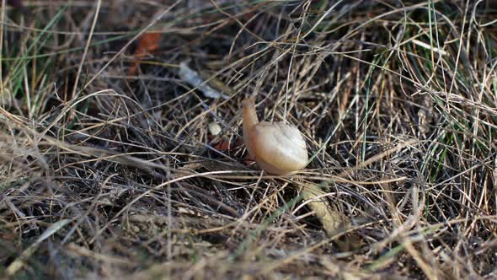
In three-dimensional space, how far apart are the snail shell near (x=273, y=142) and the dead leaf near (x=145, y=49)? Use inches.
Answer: 3.8 in
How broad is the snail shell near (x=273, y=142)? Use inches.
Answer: 0.6 in
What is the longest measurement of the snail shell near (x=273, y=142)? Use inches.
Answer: 1.1 in
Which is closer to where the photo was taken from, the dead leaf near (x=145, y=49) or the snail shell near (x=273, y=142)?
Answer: the snail shell
